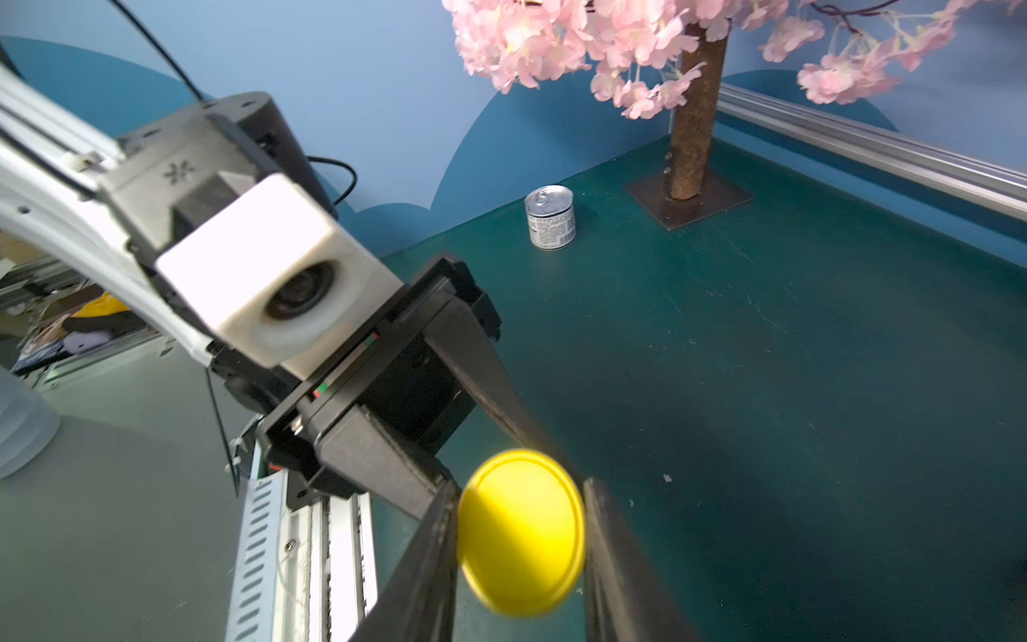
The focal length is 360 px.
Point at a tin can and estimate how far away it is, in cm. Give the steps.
Position in the image: (551, 201)
Endpoints: (547, 185), (553, 249)
Size in pixels = sqrt((553 - 547)^2 + (249 - 185)^2) = 64 px
Physical size: about 9.7 cm
Depth = focal length * physical size / size in pixels = 360 * 9.7 / 64 = 54.6 cm
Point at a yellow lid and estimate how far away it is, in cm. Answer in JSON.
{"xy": [522, 516], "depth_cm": 8.8}
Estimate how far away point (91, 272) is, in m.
0.268
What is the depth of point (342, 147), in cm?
57.0
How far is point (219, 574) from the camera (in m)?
0.342
